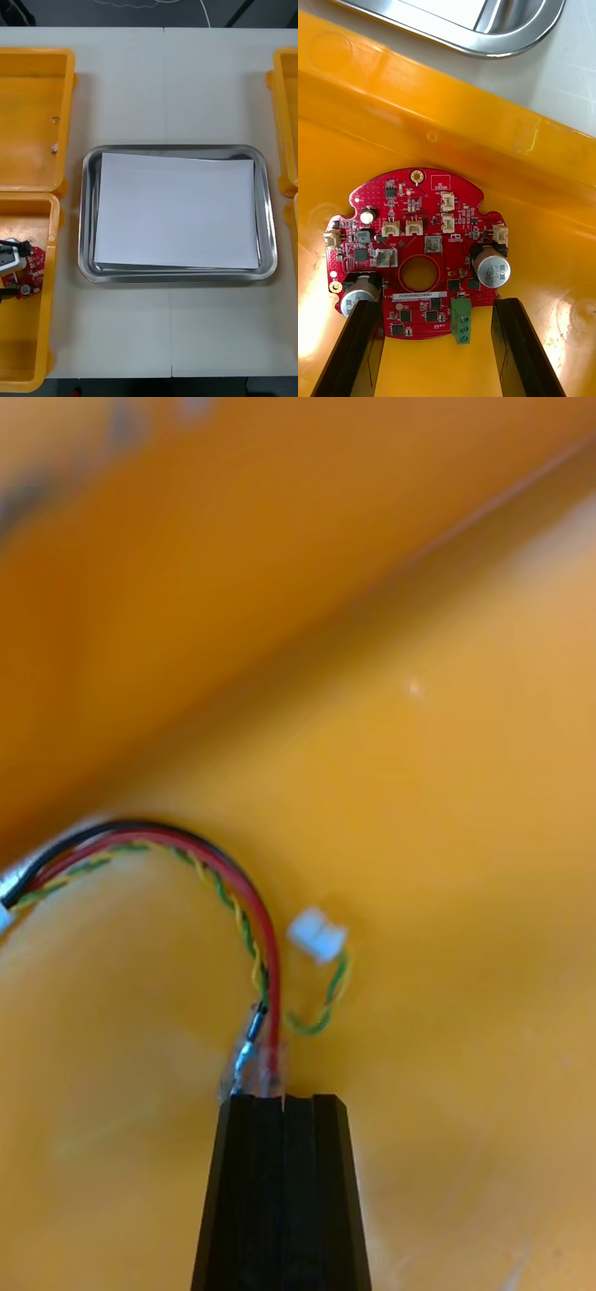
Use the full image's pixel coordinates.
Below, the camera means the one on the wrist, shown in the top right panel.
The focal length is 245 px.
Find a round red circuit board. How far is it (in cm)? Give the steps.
Location: (416, 249)
Edge pixels: (325, 245), (508, 262)
Size in pixels = √((508 − 325)² + (262 − 245)²) = 184 px
Physical size ≈ 8.5 cm
Distance = focal length × physical size / size in pixels = 245 × 8.5 / 184 = 11.3 cm
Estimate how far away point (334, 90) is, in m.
0.078
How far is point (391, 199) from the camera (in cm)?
11.9
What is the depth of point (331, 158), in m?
0.131
